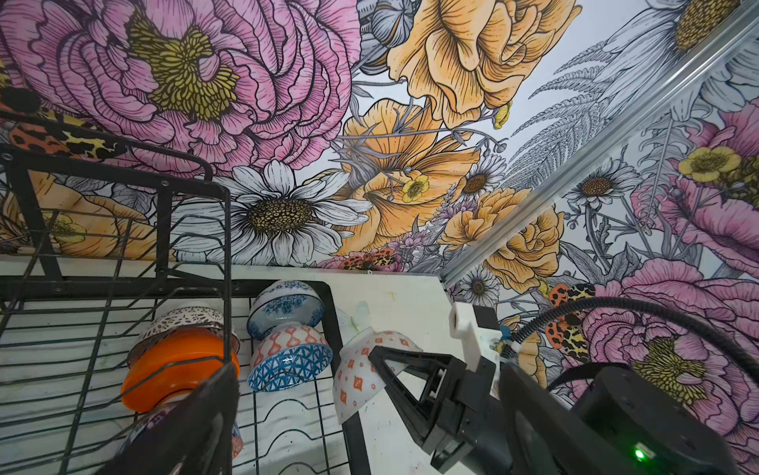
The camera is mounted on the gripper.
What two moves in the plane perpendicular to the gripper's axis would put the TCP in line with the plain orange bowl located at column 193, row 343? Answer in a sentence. To line the gripper up with the plain orange bowl located at column 193, row 343 in its own frame, it should move 19.1 centimeters to the left and 14.9 centimeters down.
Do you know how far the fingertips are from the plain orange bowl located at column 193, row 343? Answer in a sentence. From the end effector fingertips to the plain orange bowl located at column 193, row 343 it is 28.4 centimeters.
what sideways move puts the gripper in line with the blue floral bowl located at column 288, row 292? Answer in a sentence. To line the gripper up with the blue floral bowl located at column 288, row 292, it needs to move 11.4 centimeters to the left.
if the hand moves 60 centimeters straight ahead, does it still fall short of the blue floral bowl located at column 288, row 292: No.
